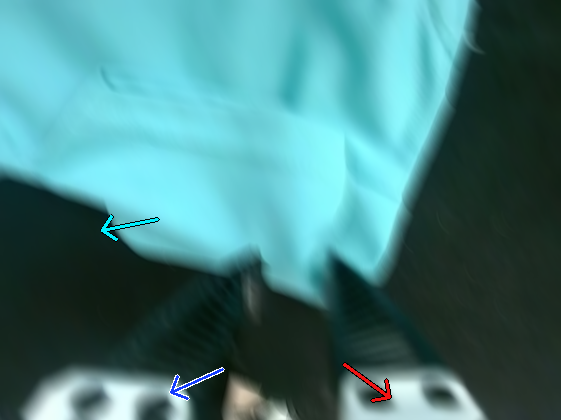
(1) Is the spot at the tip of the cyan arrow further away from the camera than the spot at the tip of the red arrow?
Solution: Yes.
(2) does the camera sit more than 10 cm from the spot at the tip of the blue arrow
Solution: No.
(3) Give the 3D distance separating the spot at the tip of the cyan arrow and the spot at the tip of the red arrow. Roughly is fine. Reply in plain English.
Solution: Somewhere around 15 cm.
